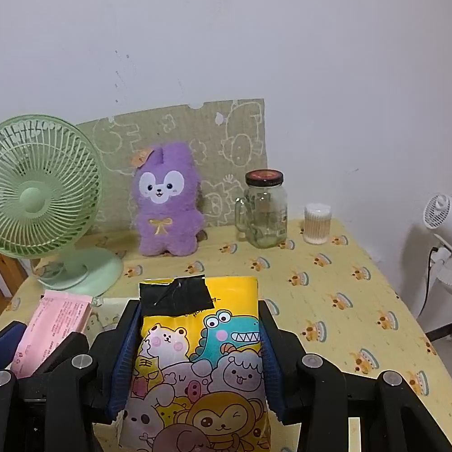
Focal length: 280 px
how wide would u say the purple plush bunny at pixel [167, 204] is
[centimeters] 12.0 cm
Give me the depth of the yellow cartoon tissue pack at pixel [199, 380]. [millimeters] 86 mm
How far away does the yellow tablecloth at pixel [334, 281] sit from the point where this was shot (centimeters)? 41.7 cm
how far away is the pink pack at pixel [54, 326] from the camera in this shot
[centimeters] 13.9 cm
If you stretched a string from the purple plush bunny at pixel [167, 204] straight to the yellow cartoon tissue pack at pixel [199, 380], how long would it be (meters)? 0.446 m
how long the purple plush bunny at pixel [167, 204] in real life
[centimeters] 22.3 cm
